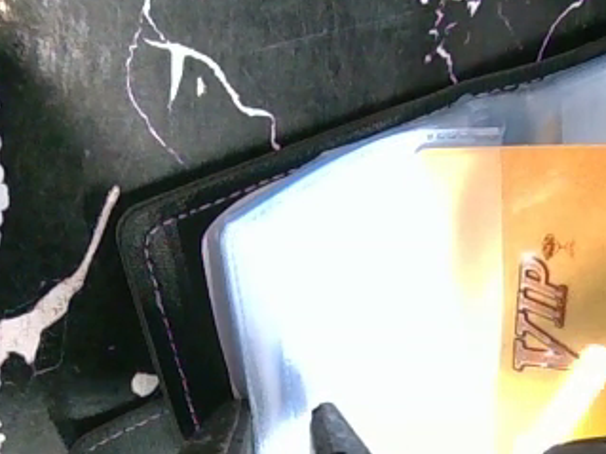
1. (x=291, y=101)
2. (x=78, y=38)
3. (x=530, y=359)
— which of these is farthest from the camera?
(x=530, y=359)

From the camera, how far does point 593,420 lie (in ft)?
0.522

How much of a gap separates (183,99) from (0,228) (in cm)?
3.6

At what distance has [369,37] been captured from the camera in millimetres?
139

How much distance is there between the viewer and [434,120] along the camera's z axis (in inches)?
5.72

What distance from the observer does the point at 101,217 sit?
12.4 cm

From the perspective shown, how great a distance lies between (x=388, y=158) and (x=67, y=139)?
57mm

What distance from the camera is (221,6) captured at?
12.3 centimetres

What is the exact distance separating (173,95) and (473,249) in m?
0.068

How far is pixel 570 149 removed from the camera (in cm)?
13.9

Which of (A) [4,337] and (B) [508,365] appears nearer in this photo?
(A) [4,337]

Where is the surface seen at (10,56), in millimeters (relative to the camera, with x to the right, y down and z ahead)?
(-42, -24, 109)

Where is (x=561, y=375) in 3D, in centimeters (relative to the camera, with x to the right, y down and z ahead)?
(5.6, 3.2, 15.8)

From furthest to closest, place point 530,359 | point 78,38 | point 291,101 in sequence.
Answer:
point 530,359 → point 291,101 → point 78,38

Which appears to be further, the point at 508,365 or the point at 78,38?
the point at 508,365

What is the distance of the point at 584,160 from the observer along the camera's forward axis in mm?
140

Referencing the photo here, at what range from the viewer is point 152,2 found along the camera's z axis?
0.117 meters

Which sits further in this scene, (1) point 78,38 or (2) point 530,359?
(2) point 530,359

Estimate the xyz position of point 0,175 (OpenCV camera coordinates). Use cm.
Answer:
(-4.6, -0.8, 11.4)

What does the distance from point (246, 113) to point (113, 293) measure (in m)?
0.039

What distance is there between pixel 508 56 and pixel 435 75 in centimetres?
1.9

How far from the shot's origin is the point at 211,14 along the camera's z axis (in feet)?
0.403
